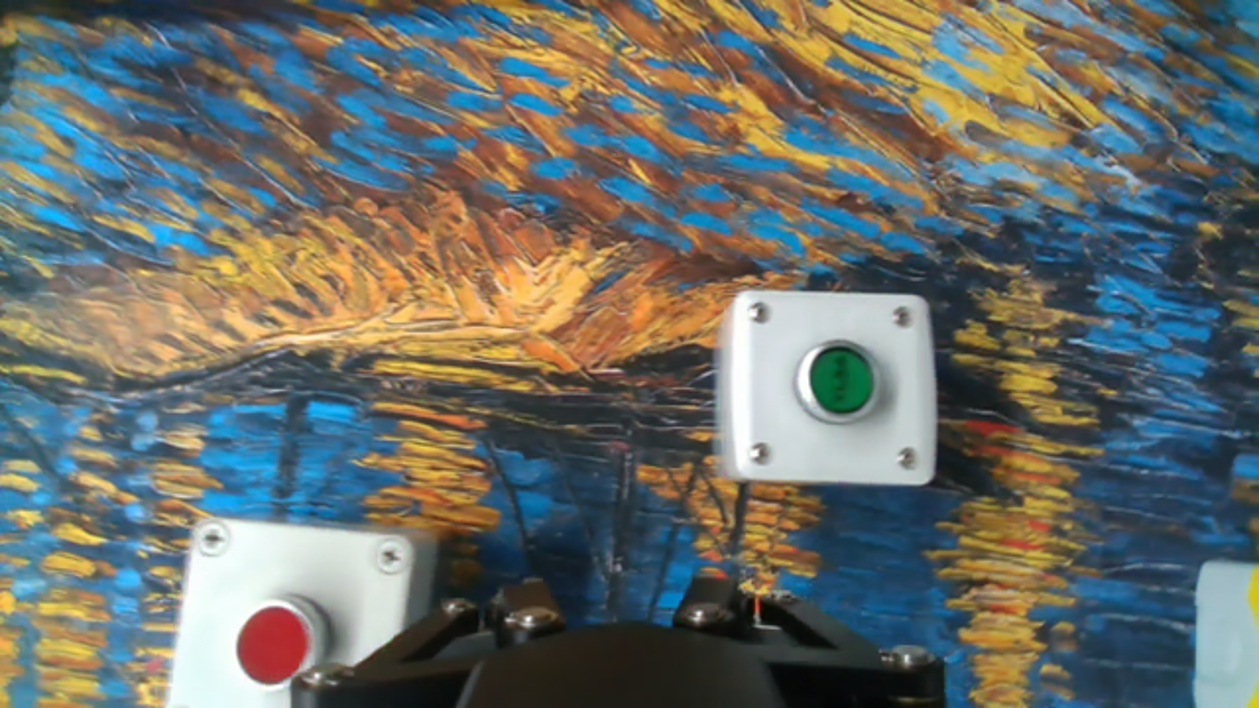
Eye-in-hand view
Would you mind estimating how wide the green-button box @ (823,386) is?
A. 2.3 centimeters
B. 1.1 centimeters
A
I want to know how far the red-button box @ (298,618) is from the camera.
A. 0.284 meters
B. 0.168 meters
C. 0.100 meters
A
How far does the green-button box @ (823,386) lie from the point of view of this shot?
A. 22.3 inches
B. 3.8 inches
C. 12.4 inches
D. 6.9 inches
C
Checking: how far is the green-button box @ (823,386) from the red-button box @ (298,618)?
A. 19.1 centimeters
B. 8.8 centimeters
A
